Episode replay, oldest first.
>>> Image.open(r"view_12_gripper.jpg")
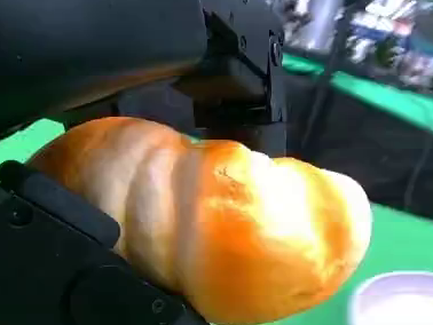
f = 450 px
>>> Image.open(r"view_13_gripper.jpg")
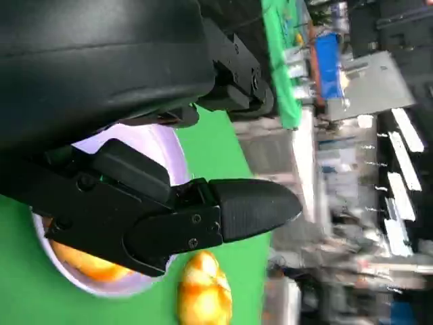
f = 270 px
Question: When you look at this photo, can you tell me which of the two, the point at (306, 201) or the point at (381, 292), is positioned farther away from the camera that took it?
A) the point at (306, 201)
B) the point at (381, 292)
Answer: B)

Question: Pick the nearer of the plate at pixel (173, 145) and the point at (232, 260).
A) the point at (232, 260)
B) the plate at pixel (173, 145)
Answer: B)

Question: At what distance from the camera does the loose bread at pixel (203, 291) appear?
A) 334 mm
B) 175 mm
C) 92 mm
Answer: A)

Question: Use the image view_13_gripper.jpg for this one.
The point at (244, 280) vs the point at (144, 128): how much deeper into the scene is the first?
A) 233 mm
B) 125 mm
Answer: A)

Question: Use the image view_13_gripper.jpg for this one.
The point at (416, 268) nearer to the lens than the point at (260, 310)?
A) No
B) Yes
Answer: A)

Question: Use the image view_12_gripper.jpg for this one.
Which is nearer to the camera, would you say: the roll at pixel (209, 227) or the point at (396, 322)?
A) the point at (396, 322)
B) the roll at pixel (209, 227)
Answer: B)

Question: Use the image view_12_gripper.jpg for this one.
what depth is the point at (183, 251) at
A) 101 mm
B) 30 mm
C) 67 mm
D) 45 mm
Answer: A)

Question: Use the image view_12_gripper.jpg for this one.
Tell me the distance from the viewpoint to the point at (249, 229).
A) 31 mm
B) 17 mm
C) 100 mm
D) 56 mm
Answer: C)

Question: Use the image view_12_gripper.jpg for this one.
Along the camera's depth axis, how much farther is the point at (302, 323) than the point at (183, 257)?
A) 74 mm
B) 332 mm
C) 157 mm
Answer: C)

